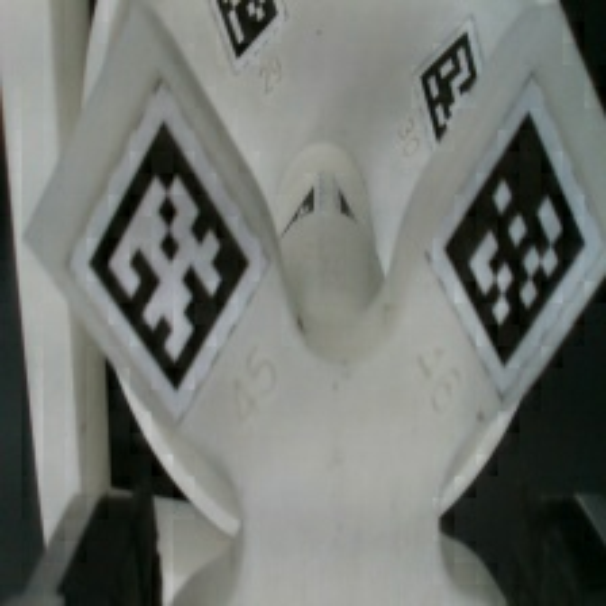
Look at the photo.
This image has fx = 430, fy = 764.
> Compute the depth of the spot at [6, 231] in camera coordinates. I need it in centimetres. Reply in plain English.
I'd estimate 19.9 cm.
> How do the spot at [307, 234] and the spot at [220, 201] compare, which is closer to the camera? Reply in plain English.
I'd say the spot at [220, 201].
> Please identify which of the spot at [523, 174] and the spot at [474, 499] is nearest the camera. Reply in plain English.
The spot at [523, 174] is the nearer one.
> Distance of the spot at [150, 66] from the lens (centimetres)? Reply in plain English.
The spot at [150, 66] sits about 7.0 cm away.
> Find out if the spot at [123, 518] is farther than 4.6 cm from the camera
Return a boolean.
true
